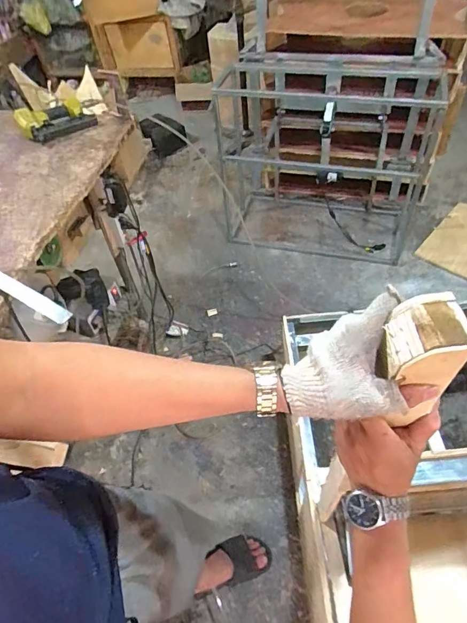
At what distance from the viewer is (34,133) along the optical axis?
3.830 feet

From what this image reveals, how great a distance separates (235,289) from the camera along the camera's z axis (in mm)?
1743

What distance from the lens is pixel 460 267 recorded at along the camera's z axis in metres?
1.69

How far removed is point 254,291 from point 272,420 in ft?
1.81

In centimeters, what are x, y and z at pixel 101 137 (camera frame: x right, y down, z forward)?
(-37.2, -48.9, 116.8)

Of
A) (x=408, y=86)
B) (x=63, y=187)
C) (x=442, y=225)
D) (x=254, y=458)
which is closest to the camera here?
(x=63, y=187)

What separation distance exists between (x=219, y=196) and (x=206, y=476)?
1.30 metres

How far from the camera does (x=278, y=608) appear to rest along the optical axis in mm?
1072

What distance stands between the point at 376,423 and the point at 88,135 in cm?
111.6

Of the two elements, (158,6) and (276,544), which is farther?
(158,6)

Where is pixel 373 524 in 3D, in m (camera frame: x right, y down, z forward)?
(0.143, 0.218, 0.425)

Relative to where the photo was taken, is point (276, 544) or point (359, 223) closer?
point (276, 544)

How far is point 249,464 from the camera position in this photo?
1.31 metres

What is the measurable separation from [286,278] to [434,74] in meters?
0.86

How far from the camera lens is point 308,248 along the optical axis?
1.79 metres

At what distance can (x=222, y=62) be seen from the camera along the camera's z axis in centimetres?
216.9

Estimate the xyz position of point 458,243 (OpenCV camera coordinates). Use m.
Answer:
(0.941, -0.283, 1.740)

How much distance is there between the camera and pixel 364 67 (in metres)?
1.42

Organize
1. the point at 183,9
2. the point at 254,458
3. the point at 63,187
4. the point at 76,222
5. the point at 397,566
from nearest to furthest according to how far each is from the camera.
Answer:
the point at 397,566
the point at 63,187
the point at 76,222
the point at 254,458
the point at 183,9

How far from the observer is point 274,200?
1.98 metres

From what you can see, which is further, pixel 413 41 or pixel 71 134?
pixel 413 41

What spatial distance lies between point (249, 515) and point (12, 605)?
1069mm

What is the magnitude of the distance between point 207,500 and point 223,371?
1020 mm
